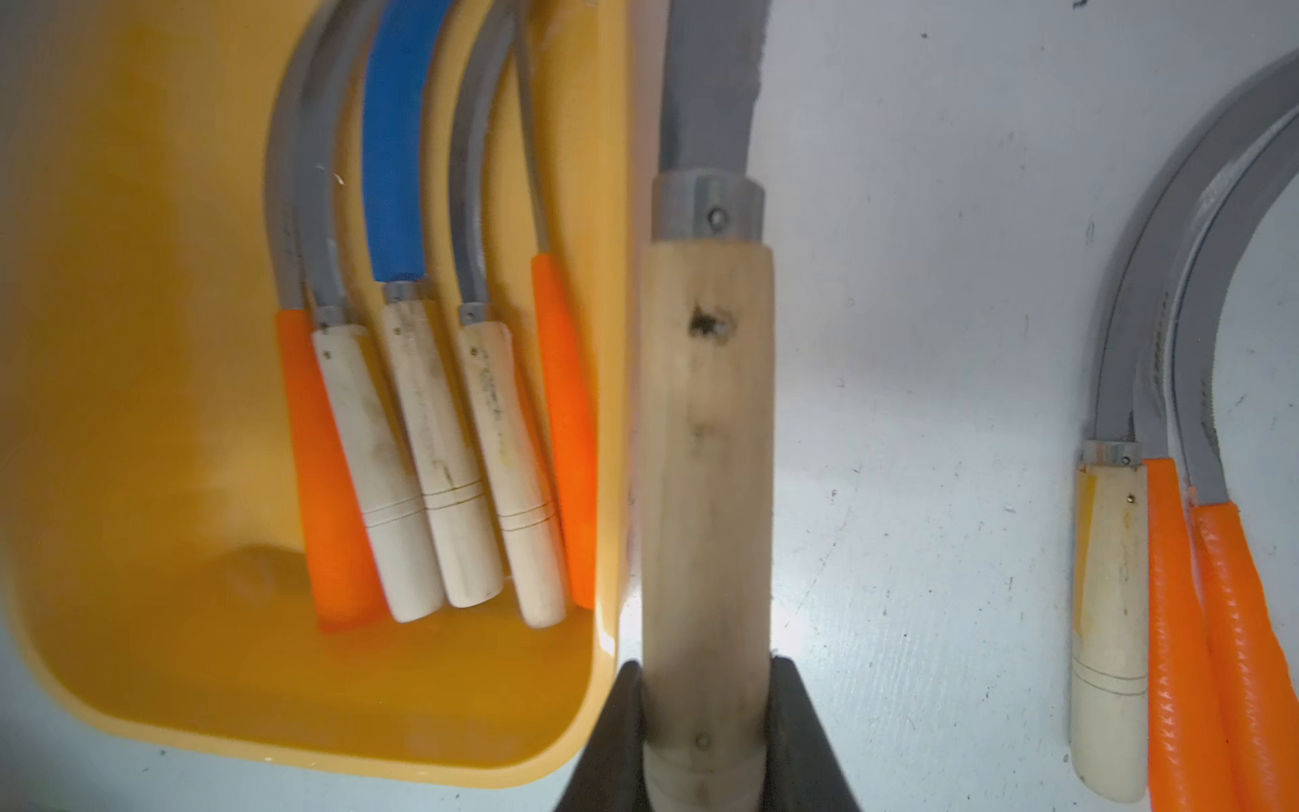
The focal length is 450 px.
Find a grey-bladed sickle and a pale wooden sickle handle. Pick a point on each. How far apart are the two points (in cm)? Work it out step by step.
Grey-bladed sickle: pixel (489, 55), depth ≈ 17.8 cm
Pale wooden sickle handle: pixel (457, 509), depth ≈ 18.1 cm
Gap in the image plane ≈ 16.7 cm
Depth gap = 18.1 − 17.8 = 0.3 cm
Distance = √(gap in the image plane² + depth gap²) = √(16.7² + 0.3²) = 16.7 cm
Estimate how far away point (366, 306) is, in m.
0.199
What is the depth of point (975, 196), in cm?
17.1
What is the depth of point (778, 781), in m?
0.069
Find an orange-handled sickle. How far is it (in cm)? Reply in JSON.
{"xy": [349, 601], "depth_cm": 20.1}
